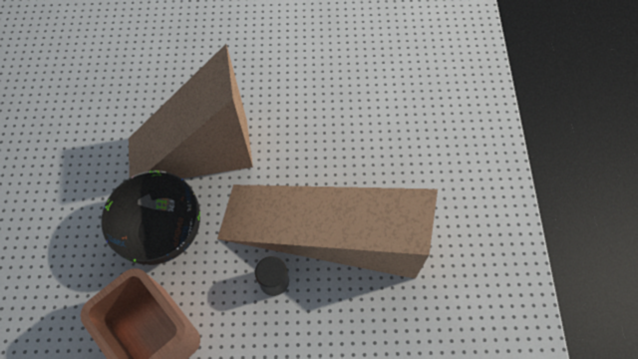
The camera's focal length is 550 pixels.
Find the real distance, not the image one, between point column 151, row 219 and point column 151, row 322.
About 4 inches
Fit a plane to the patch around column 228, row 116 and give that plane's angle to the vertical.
About 0 deg
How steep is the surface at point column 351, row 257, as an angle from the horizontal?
About 90 deg
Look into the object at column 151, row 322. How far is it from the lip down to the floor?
About 2 inches
